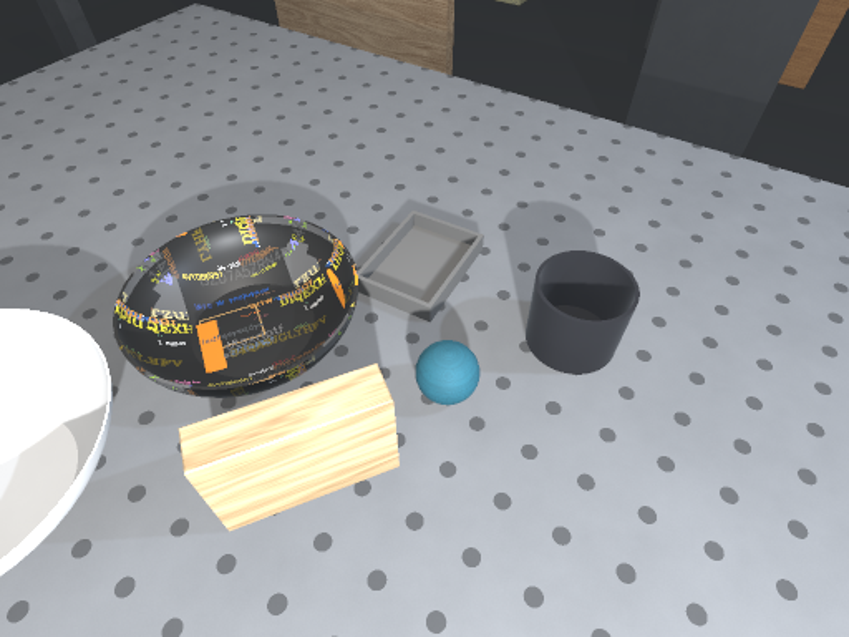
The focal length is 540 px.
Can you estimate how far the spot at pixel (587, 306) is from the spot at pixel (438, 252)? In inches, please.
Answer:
Approximately 4.8 inches.
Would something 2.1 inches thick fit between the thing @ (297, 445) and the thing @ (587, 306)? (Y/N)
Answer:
Y.
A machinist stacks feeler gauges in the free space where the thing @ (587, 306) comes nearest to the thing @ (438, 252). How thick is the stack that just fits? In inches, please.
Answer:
Approximately 2.4 inches.
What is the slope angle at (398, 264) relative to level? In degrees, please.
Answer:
Approximately 0°.
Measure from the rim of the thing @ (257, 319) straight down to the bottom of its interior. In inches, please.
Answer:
Approximately 1.5 inches.
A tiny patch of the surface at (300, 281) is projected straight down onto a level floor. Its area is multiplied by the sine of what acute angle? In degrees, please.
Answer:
Approximately 59°.
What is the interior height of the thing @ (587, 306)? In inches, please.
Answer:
Approximately 2.0 inches.
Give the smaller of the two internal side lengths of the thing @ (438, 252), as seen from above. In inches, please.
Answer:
Approximately 2.3 inches.
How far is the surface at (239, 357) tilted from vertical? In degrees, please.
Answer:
Approximately 90°.
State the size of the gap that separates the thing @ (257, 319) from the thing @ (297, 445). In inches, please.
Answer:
Approximately 1.3 inches.
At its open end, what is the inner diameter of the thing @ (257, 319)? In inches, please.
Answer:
Approximately 5.9 inches.
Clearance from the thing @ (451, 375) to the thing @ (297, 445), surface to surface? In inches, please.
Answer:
Approximately 1.1 inches.
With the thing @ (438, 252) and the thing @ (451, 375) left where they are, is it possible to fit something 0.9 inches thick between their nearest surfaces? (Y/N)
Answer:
Y.
